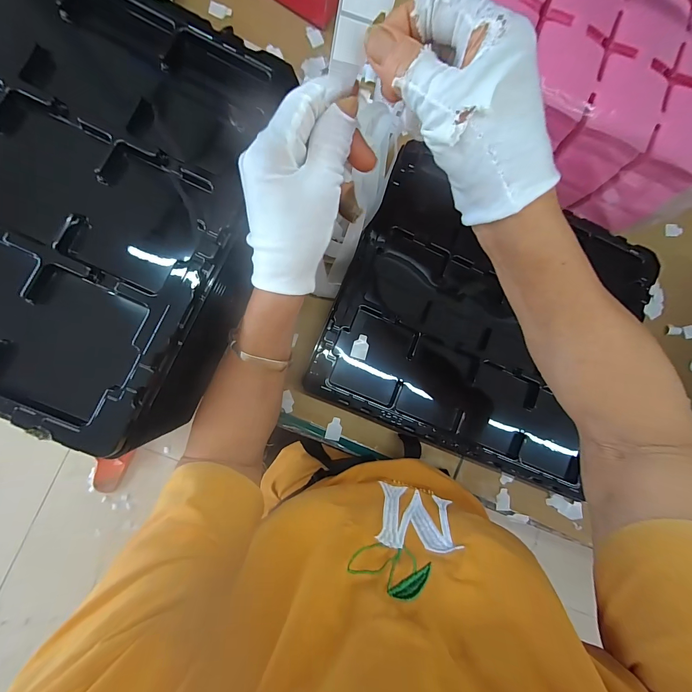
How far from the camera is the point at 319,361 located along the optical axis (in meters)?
0.38

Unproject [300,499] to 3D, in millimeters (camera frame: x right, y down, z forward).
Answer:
(-38, 128, 276)

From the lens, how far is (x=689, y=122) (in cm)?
34.1

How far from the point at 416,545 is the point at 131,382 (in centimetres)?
24.5

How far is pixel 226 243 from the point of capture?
0.847 feet

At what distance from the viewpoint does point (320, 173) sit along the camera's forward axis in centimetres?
20.1

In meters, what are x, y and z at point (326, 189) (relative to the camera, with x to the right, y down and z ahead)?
(-0.012, -0.098, 0.205)

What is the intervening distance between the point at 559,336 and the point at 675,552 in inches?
5.11

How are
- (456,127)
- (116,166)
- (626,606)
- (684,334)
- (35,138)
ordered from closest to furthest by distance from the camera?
1. (456,127)
2. (626,606)
3. (116,166)
4. (35,138)
5. (684,334)

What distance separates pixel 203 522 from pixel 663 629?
0.881 feet

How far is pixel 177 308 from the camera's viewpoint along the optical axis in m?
0.24

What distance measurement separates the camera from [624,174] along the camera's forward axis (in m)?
0.37

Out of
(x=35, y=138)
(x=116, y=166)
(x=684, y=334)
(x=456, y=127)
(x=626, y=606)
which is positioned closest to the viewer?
(x=456, y=127)

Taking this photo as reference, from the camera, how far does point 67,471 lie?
3.302 ft

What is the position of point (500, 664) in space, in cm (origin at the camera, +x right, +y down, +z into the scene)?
(8.1, 16.8, 17.4)

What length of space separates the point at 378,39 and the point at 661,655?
0.34 meters

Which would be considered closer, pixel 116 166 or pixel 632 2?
pixel 116 166

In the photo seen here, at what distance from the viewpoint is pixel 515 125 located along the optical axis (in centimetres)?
15.6

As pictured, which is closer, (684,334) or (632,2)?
(632,2)

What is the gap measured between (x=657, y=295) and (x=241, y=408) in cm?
55.3

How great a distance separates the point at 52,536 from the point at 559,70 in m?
1.53

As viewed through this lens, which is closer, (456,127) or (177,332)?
(456,127)

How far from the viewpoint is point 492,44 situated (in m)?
0.15
